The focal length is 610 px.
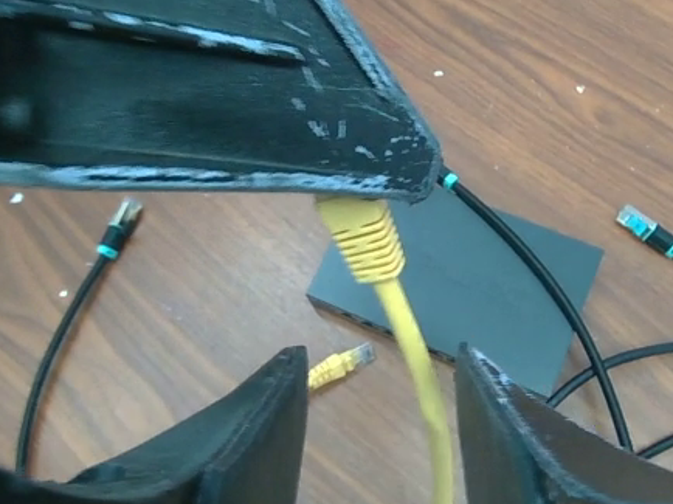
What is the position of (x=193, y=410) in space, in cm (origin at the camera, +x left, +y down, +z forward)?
(9.1, 10.1, 39.1)

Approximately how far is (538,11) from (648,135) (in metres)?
0.13

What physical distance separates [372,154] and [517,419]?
5.4 cm

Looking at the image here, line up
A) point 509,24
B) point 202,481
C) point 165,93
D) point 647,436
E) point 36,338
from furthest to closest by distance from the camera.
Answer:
point 509,24
point 36,338
point 647,436
point 165,93
point 202,481

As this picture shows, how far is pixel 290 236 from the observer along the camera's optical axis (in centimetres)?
42.5

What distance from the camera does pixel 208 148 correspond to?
103 millimetres

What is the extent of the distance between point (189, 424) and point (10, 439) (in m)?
0.37

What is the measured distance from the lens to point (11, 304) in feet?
1.43

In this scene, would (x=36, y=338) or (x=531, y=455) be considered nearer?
(x=531, y=455)

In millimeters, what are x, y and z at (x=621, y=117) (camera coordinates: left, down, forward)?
(-203, -96, 424)

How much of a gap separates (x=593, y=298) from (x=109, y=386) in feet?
1.05

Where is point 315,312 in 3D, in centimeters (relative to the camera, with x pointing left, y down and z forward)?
(1.3, 4.0, 40.3)

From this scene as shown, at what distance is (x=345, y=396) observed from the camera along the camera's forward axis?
1.247 feet

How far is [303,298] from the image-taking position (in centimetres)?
40.8

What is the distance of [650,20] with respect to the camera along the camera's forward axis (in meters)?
0.45

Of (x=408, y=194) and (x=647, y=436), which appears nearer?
(x=408, y=194)

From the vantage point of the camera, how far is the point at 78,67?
93mm

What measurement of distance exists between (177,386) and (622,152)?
34.0cm

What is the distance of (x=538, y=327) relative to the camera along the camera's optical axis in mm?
354

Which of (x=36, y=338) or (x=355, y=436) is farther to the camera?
(x=36, y=338)

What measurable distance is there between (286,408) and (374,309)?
250 millimetres

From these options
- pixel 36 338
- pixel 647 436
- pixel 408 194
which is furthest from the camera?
pixel 36 338

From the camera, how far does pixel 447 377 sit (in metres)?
0.38
